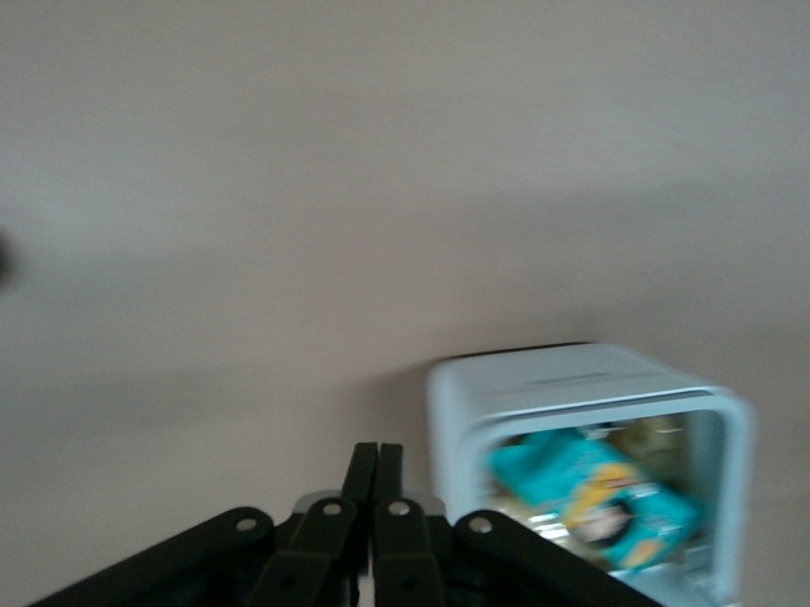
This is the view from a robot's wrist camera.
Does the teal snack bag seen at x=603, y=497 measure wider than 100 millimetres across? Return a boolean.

false

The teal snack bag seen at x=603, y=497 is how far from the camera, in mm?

248 millimetres

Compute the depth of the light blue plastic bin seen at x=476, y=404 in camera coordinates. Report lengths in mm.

250 millimetres

